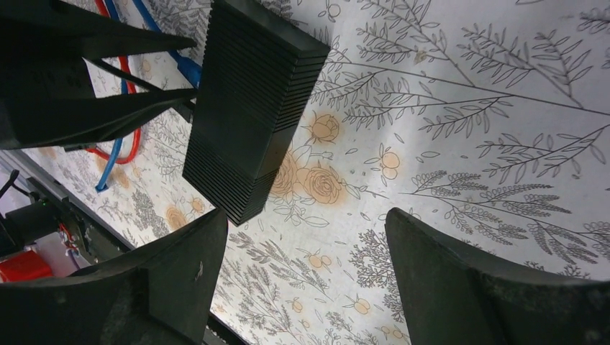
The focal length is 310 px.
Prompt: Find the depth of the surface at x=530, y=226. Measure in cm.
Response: It's about 14.8 cm away.

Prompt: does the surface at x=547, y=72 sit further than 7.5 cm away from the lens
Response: Yep

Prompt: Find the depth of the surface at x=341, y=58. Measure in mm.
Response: Somewhere near 170 mm.

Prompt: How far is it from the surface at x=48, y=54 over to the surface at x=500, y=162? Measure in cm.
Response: roughly 25.8 cm

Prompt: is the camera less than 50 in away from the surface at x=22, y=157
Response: Yep

